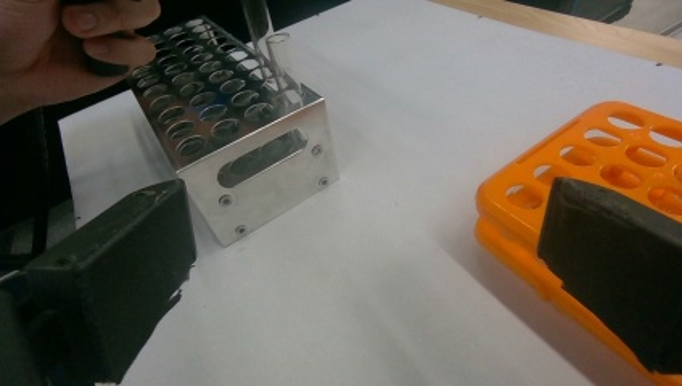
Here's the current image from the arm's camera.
Depth of the orange rack at (612, 169) from the viewer? Give it in centimeters. Answer: Approximately 18.2cm
Tell me the distance from the viewpoint to the metal rack at (242, 151). Give it in centimeters. Answer: Approximately 21.2cm
Roughly how much farther back than the point at (293, 169) is the point at (433, 23)? Give it in centimeters. Answer: Approximately 20.3cm
